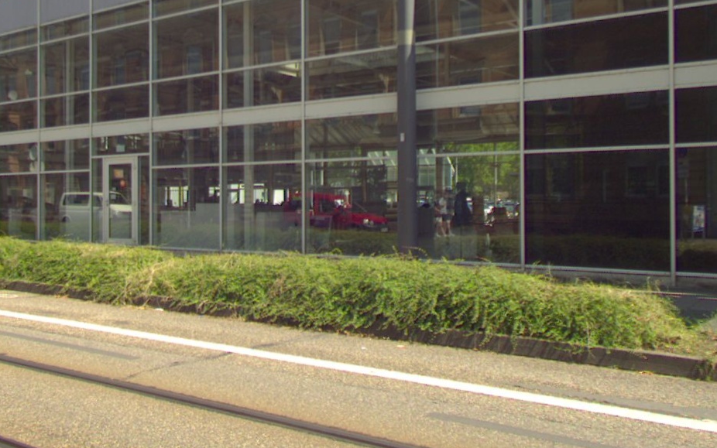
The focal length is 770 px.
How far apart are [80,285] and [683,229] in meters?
9.04

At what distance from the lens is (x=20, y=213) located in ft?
79.4

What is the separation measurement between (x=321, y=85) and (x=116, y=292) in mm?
21818

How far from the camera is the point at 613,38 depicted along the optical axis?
85.0 ft

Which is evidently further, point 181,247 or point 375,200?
point 375,200

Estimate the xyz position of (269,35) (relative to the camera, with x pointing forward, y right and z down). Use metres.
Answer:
(23.49, -2.73, -5.65)

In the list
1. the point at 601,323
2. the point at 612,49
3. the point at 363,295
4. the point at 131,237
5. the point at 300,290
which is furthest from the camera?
the point at 612,49

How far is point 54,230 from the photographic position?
82.2 feet

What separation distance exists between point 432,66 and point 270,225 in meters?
14.2

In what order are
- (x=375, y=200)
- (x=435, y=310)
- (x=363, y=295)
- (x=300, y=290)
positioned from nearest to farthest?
1. (x=435, y=310)
2. (x=363, y=295)
3. (x=300, y=290)
4. (x=375, y=200)

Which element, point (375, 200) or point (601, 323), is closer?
point (601, 323)

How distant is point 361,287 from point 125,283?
391cm

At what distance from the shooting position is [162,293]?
10.7 meters

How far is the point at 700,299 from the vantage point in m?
11.1

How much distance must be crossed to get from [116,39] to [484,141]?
966 inches

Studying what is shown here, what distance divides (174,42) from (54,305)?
583 inches

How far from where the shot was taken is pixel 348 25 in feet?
74.5

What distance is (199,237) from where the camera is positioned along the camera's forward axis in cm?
1806

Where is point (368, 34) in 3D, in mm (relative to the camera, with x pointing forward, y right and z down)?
(23884, 282, -5670)

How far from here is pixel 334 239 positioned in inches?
796

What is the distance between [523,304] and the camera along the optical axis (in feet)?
27.0

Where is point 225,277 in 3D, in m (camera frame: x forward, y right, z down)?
(10.34, -1.80, 0.71)
